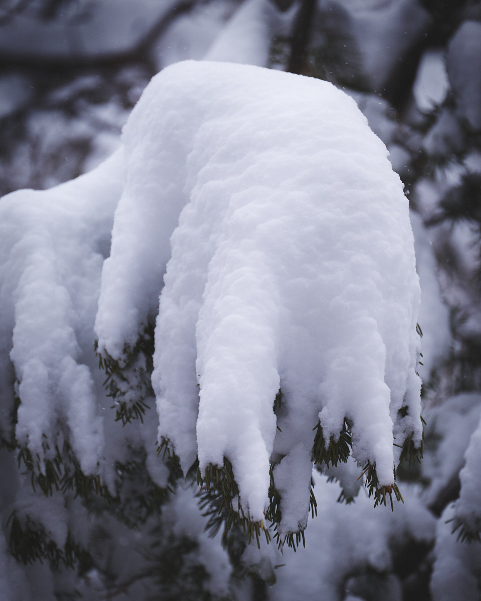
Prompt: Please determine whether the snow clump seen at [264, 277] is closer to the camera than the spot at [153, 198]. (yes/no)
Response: yes

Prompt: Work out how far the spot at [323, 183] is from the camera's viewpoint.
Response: 19.0 in

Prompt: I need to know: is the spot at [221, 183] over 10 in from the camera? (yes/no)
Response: yes

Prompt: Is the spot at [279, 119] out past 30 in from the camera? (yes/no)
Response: no

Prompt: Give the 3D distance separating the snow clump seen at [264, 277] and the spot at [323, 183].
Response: 5.0 in

